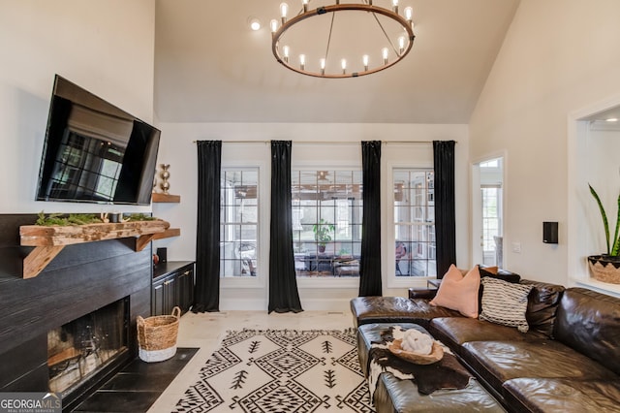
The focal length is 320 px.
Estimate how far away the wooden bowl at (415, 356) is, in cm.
217.6
